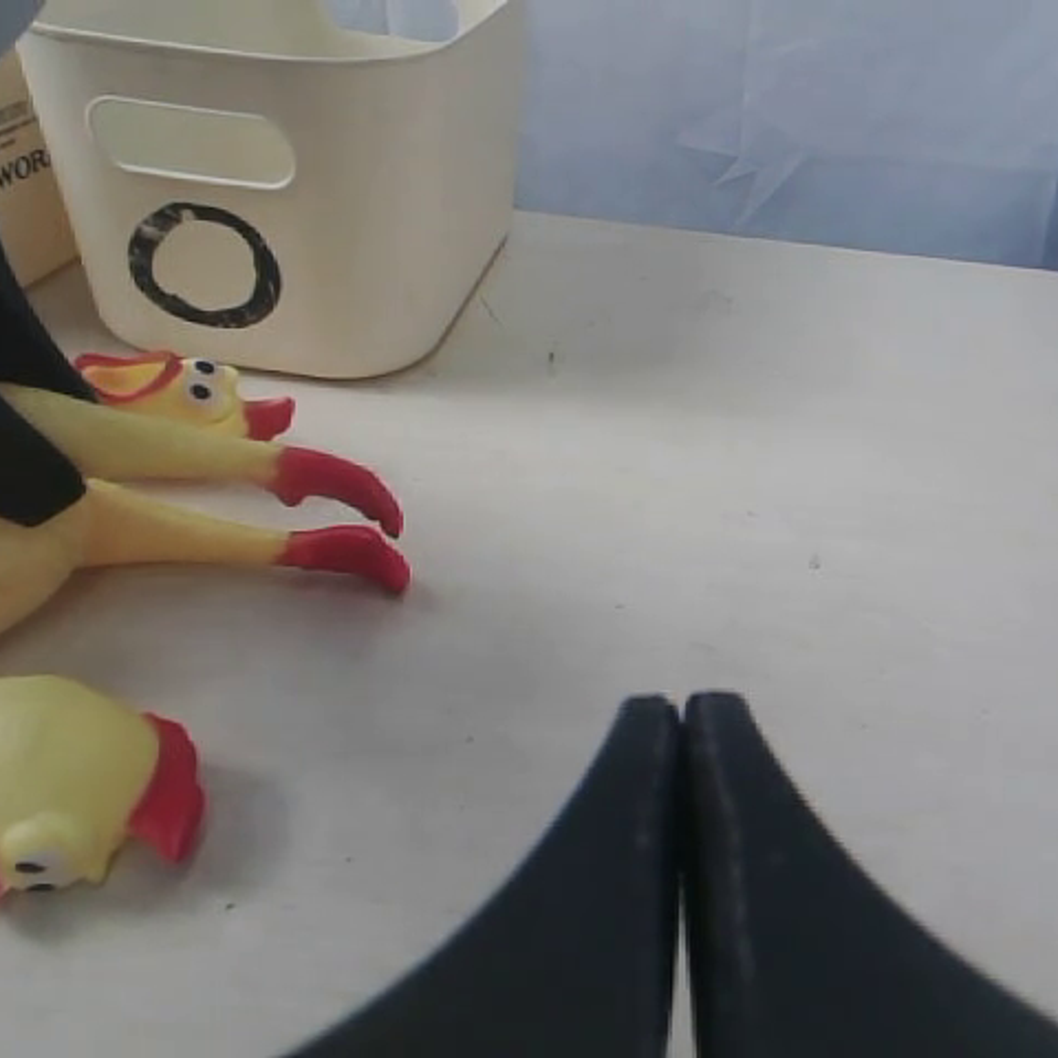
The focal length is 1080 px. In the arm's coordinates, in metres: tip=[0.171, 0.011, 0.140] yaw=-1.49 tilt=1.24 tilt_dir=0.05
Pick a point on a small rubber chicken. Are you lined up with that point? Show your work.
Small rubber chicken: pixel (84, 772)
Going straight down, the gripper lands: below the picture
Offset right in the picture: about -0.132 m
Offset up in the picture: about 0.094 m
Picture right, in the arm's axes = (cos(yaw), sin(yaw)) = (cos(-1.49), sin(-1.49)) = (0.081, -0.997)
Picture up, in the arm's axes = (-sin(yaw), cos(yaw)) = (0.997, 0.081)
Move = offset right * picture right + offset up * picture up = -0.132 * (0.081, -0.997) + 0.094 * (0.997, 0.081) = (0.083, 0.139) m
Target = tip + move = (0.171, 0.011) + (0.083, 0.139) = (0.254, 0.150) m
Distance to move = sqrt(0.083^2 + 0.139^2) = 0.162 m
Lined up (within 0.02 m)? 0.162 >= 0.02, so no
